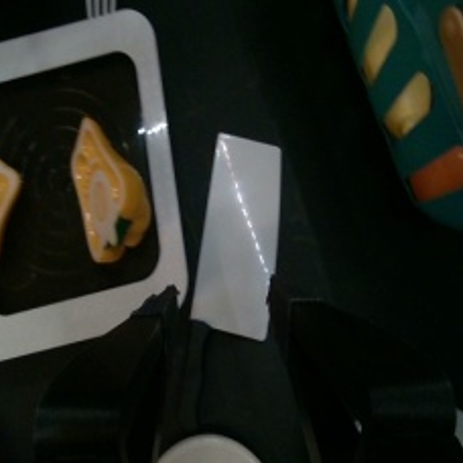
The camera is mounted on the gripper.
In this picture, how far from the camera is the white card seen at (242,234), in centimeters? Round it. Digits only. 21
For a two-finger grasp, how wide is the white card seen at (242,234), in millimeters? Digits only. 47
